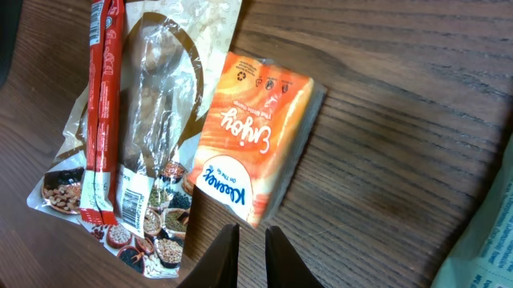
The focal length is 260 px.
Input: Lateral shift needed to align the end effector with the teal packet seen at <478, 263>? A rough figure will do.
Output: 3 in right
